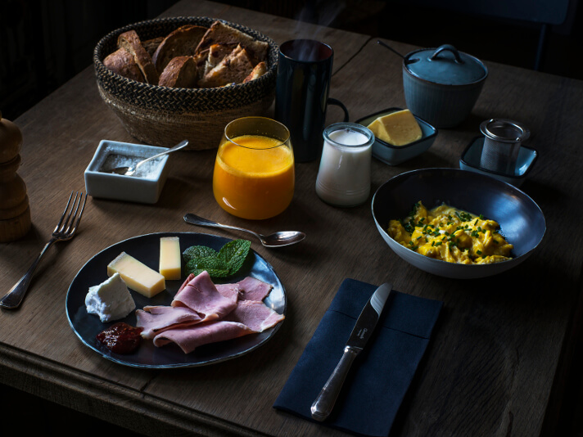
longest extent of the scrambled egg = 16 centimeters.
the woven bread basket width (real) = 24 centimeters.
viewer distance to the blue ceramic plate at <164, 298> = 111 centimeters.
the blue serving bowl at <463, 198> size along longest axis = 23 centimeters.
